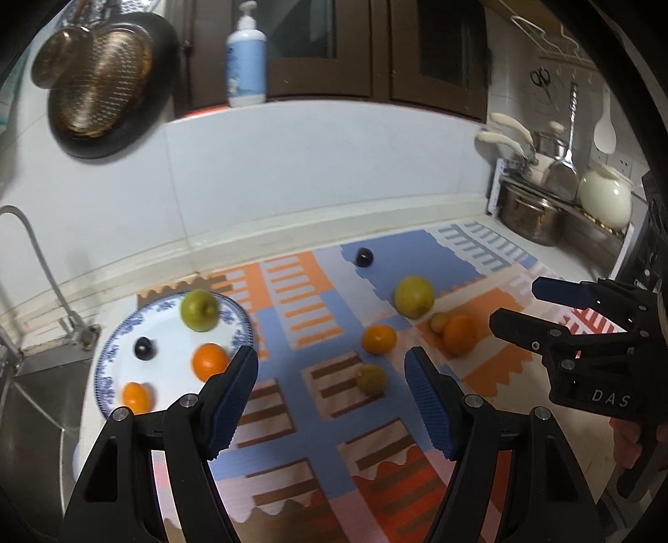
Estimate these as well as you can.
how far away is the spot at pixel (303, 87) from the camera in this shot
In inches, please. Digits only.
13.9
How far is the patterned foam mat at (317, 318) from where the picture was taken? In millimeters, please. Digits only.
306
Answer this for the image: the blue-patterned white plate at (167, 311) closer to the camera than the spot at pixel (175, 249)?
Yes
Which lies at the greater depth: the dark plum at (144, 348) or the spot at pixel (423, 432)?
dark plum at (144, 348)
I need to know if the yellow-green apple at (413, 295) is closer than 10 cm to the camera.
No
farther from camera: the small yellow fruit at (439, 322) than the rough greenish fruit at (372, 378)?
Yes
